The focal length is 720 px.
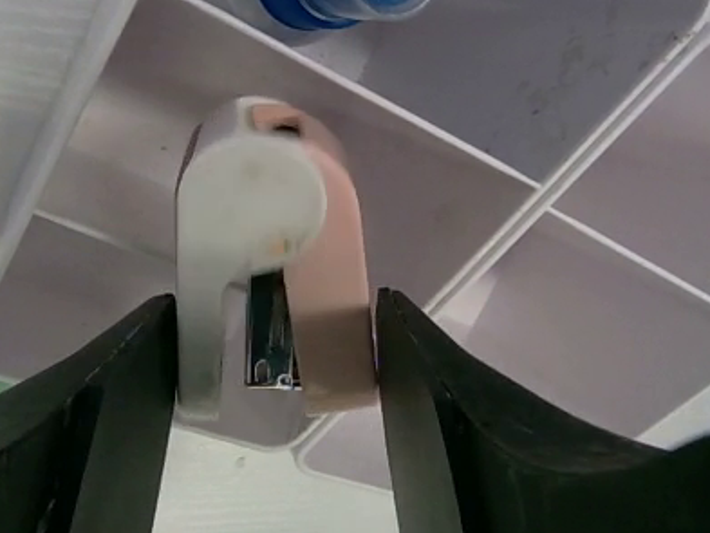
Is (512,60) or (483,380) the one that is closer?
(483,380)

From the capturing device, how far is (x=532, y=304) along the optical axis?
28.2cm

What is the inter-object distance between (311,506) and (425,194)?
17.8 centimetres

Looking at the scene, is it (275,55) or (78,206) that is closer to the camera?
(275,55)

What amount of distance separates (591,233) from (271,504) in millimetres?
191

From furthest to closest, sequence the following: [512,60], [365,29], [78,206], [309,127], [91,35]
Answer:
1. [365,29]
2. [78,206]
3. [91,35]
4. [512,60]
5. [309,127]

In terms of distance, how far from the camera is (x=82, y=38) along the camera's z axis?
0.699 ft

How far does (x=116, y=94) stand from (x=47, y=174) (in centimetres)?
9.3

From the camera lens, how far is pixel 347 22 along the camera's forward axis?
0.439ft

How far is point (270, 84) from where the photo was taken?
0.144m

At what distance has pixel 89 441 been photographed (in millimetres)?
86

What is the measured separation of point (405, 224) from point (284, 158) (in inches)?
2.93

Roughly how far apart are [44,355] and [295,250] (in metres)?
0.094

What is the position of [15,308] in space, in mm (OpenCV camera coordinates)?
(-93, 11, 189)

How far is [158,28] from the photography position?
0.411 feet

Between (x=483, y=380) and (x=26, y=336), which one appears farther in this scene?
(x=26, y=336)

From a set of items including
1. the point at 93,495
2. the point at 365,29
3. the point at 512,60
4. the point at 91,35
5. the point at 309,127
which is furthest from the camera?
the point at 365,29

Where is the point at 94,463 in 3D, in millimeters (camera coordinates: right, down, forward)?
(-33, 25, 89)

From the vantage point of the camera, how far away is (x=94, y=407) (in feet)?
0.289

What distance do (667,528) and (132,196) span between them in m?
0.212

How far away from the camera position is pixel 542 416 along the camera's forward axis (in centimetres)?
8.6

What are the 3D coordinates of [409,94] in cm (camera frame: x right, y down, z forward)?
(1.7, -5.3, 21.9)

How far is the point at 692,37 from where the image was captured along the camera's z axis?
5.49 inches
